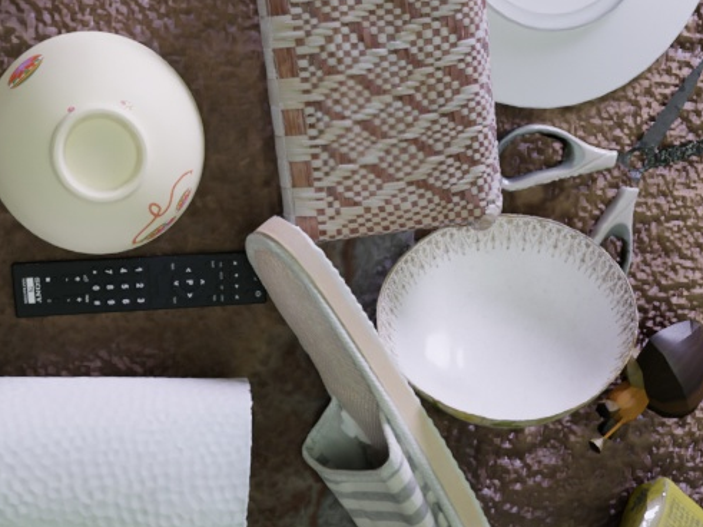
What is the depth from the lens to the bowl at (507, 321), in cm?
75.1
